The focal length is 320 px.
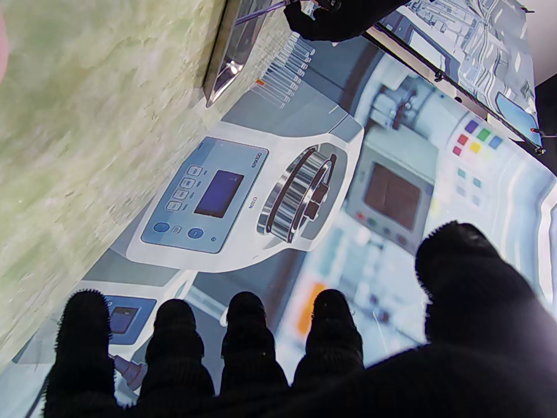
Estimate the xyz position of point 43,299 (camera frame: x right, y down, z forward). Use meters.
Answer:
(-0.300, 0.116, 0.374)

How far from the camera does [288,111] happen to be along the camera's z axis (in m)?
0.942

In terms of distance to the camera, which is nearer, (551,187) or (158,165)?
(158,165)

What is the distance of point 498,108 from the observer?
5.134 ft

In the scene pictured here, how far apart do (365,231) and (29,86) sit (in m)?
0.778

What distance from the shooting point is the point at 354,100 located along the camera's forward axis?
3.570 ft

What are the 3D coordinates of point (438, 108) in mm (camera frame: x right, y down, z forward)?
(565, -360, 1195)

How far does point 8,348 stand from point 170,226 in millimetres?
333

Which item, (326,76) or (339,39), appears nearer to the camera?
(339,39)

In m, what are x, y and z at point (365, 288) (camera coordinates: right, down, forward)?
(0.197, 0.183, 0.755)

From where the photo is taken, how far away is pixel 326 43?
3.758 feet

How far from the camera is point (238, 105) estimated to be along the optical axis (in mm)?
869

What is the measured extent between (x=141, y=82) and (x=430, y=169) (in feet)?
3.309

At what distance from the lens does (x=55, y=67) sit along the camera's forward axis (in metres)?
0.162

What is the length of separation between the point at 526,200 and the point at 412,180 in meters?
0.508

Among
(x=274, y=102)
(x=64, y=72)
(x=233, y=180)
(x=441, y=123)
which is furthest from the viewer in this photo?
(x=441, y=123)

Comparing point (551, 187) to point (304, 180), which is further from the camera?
point (551, 187)

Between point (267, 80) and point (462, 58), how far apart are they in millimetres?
1227

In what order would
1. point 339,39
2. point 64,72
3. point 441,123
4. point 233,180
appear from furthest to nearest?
point 441,123 → point 233,180 → point 339,39 → point 64,72

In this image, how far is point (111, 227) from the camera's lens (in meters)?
0.456

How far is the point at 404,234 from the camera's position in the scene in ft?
2.916

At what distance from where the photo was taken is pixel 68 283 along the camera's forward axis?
1.421 ft

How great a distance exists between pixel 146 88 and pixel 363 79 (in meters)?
1.017
